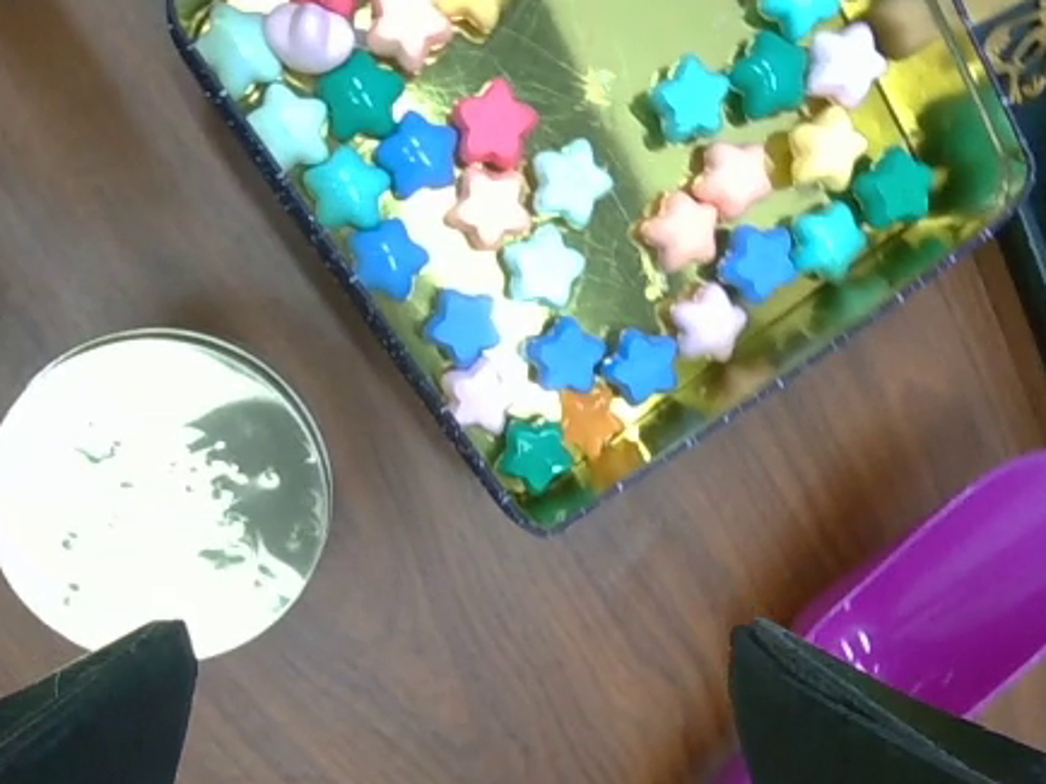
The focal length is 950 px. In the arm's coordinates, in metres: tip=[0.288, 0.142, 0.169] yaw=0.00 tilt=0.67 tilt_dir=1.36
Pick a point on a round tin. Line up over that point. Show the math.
Round tin: at (160, 478)
Where the gripper would land: (381, 471)
Gap right in the picture ≈ -0.058 m
Gap up in the picture ≈ 0.010 m
Picture right, in the arm's axes = (cos(yaw), sin(yaw)) = (cos(0.00), sin(0.00)) = (1.000, 0.000)
Picture up, in the arm's axes = (-sin(yaw), cos(yaw)) = (0.000, 1.000)
Move = gap right × picture right + gap up × picture up = -0.058 × (1.000, 0.000) + 0.010 × (0.000, 1.000) = (-0.058, 0.010) m
Target = tip + move = (0.288, 0.142) + (-0.058, 0.010) = (0.230, 0.152) m
Distance to move = √((-0.058)² + 0.010²) = 0.059 m
Lined up to begin with (within 0.02 m)? 0.059 ≥ 0.02, so no
